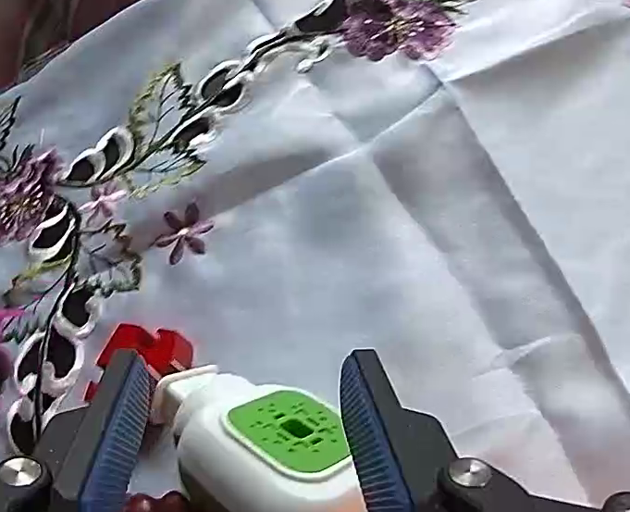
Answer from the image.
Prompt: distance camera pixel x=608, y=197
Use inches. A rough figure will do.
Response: around 8 inches

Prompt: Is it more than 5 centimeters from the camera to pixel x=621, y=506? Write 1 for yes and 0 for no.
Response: 1

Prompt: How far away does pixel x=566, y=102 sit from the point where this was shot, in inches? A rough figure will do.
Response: around 9 inches

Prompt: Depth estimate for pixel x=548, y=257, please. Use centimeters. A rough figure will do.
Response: around 20 centimeters

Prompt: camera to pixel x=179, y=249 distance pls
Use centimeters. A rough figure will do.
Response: around 24 centimeters

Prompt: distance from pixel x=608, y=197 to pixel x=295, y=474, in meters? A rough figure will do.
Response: around 0.15 meters

